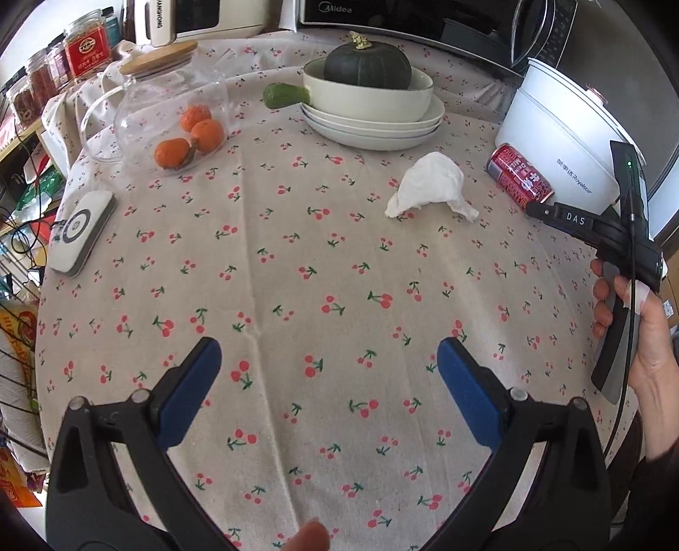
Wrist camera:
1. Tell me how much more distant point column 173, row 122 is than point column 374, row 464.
Estimated 14.6cm.
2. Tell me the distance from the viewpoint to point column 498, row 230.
Roughly 21.8cm.
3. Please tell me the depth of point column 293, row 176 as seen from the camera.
Approximately 23.1cm.
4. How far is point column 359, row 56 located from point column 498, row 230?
Close to 22.7cm.
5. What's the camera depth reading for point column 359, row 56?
Depth: 20.2cm.
